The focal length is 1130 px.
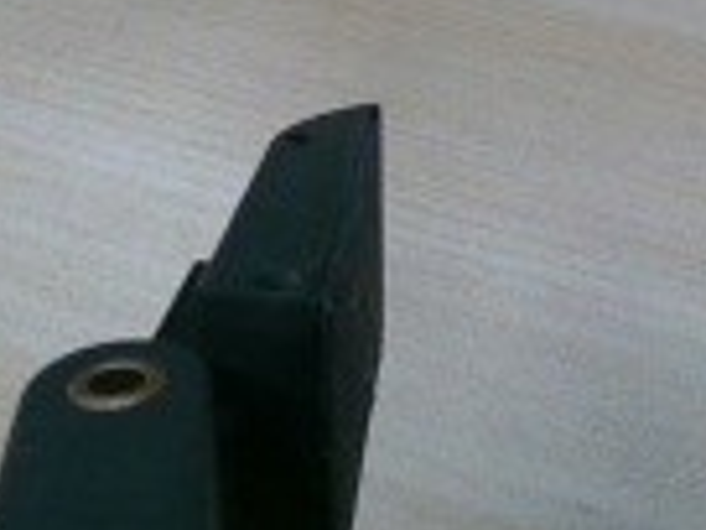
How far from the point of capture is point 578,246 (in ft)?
0.50

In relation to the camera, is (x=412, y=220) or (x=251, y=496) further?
(x=412, y=220)

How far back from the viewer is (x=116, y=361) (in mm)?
73

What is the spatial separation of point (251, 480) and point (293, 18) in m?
0.12

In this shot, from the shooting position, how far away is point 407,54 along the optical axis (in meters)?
0.17

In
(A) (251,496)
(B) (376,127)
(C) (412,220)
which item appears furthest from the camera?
(C) (412,220)

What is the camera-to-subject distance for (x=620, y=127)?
0.16 m

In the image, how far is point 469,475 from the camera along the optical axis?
139 mm

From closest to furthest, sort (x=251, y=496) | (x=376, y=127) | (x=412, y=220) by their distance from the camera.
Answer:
1. (x=251, y=496)
2. (x=376, y=127)
3. (x=412, y=220)

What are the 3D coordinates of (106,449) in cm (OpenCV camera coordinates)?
(-1.3, 1.0, 6.6)

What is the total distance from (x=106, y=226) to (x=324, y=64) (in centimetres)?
4.1

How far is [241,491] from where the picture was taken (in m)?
0.08

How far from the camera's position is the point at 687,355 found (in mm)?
143

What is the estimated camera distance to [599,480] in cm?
13.6

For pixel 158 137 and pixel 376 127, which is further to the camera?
pixel 158 137

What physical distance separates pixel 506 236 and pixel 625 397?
0.03 meters

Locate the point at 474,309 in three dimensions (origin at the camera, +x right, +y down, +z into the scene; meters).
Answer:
(0.016, 0.006, 0.150)

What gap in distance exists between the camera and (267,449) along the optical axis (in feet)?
0.25

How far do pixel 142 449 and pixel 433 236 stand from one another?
0.10 metres

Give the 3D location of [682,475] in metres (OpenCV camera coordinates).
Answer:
(0.040, 0.025, 0.135)

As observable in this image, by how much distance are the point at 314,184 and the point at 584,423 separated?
67 millimetres
